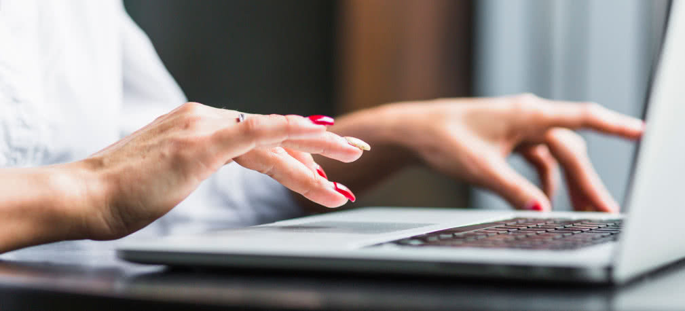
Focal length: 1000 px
Estimate the actual length of the trackpad near (x=344, y=227). Tell me briefly.
=> Best guess, 10.6 cm.
